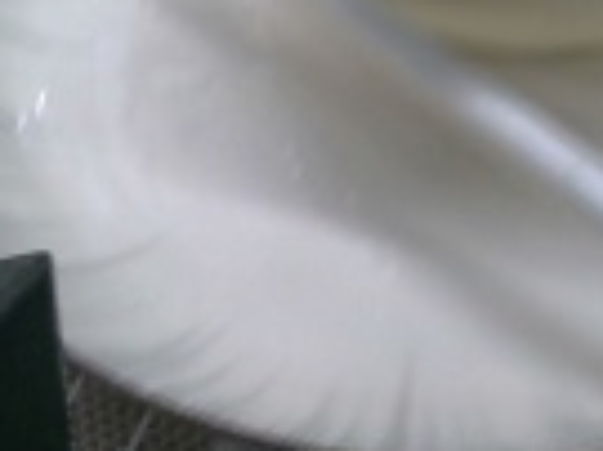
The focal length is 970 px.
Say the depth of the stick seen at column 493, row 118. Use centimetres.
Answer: 16.3 cm.
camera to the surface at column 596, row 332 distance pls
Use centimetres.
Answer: 13.9 cm.
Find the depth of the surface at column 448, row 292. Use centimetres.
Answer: 14.7 cm.
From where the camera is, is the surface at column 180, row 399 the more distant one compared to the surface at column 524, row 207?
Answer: No.
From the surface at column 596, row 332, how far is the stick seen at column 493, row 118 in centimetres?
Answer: 4.3 cm.
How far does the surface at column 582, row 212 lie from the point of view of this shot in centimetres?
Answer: 15.2 cm.
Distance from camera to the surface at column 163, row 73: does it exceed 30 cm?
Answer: No.
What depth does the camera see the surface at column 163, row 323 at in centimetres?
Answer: 14.0 cm.
